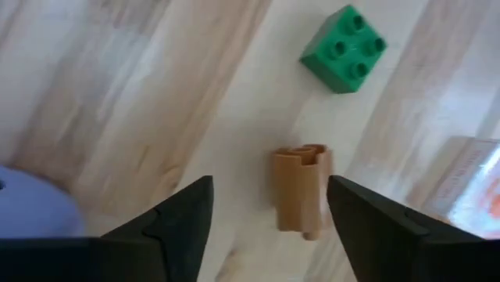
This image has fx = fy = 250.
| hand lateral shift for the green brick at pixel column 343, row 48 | right 36 millimetres |
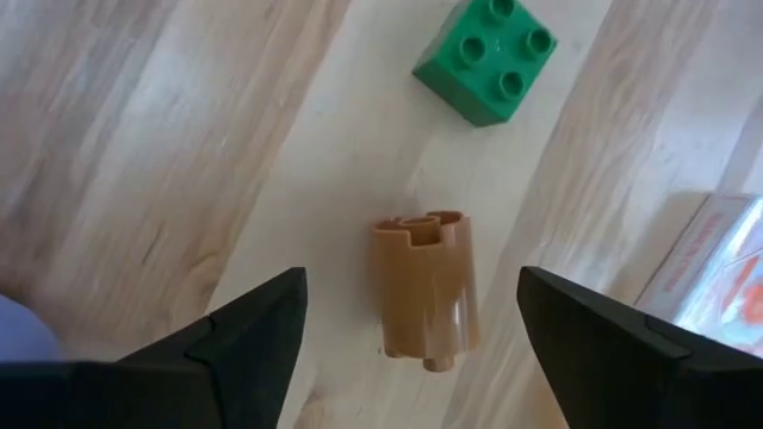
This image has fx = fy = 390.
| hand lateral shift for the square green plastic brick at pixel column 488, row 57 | right 19 millimetres |
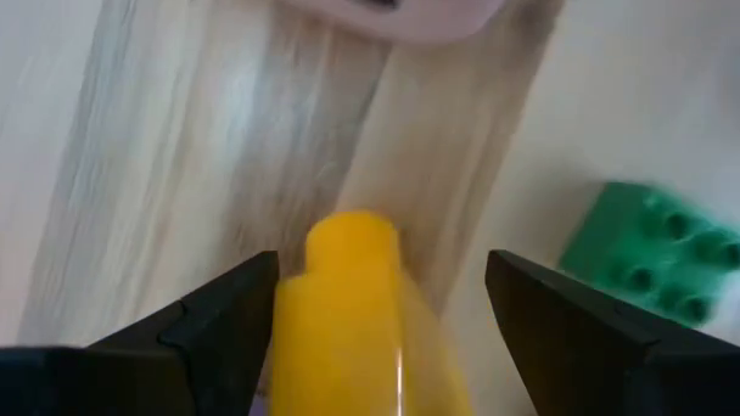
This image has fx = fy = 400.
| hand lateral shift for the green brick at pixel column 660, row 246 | right 69 millimetres |
